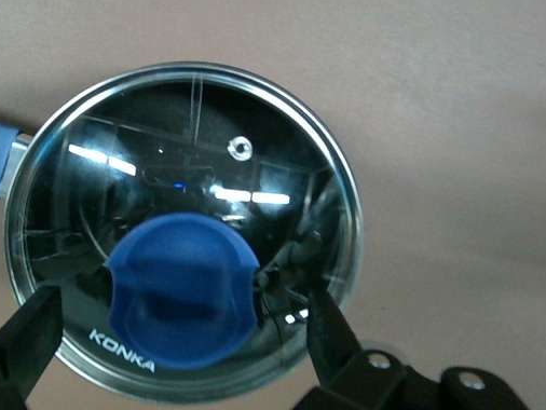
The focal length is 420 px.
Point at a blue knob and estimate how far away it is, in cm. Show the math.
Location: (180, 291)
Edges: (182, 213), (182, 368)
Span in pixels = 368 - 213 = 155 px
Real span ≈ 5.9 cm
Depth = focal length * real span / span in pixels = 420 * 5.9 / 155 = 16.0 cm
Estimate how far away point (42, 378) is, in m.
0.299
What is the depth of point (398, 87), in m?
0.277
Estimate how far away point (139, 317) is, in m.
0.157
